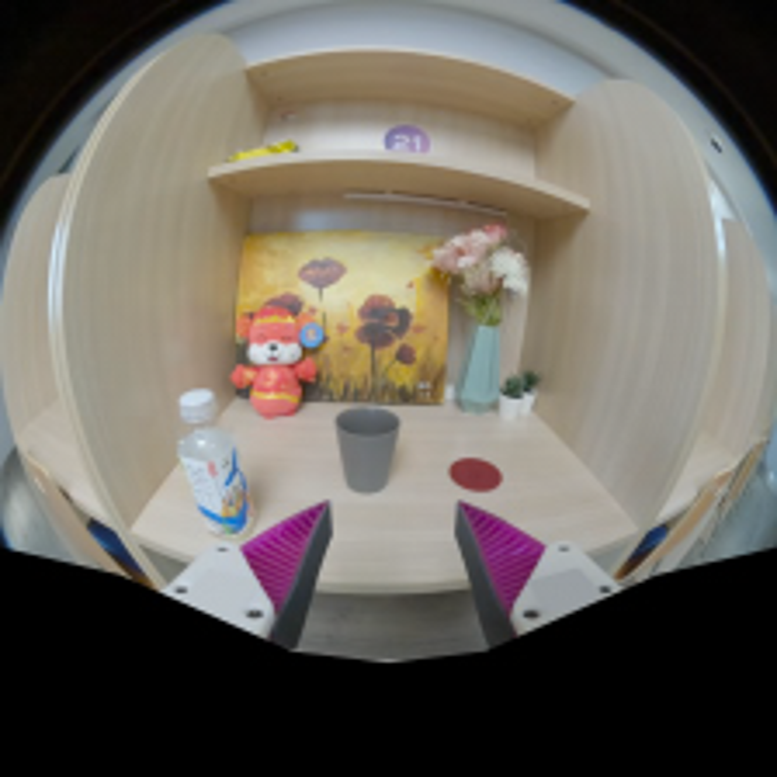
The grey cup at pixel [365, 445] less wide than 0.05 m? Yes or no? no
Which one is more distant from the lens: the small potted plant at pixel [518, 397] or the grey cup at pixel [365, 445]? The small potted plant, I'd say.
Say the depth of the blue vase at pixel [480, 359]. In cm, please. Maybe 63.6 cm.
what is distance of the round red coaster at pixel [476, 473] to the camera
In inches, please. 18.5 in from the camera.
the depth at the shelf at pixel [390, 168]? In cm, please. Around 43.5 cm.
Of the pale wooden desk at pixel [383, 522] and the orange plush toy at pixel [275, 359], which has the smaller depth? I'd say the pale wooden desk.
